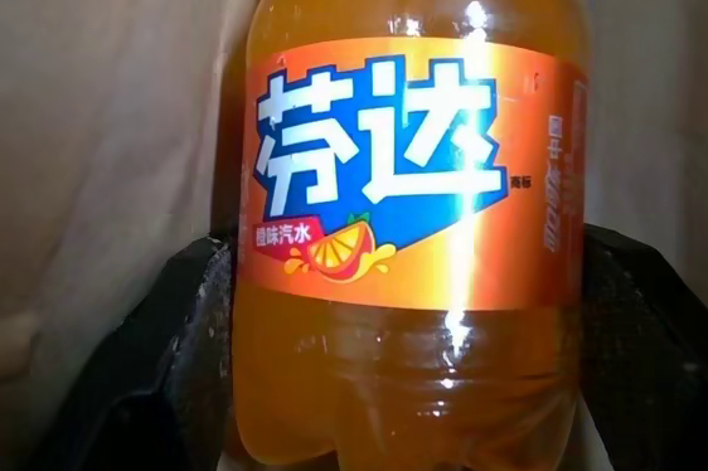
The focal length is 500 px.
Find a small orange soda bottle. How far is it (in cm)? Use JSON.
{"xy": [407, 325], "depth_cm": 7.0}
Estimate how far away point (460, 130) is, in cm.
7.0
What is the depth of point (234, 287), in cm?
8.2
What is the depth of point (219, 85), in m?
0.099
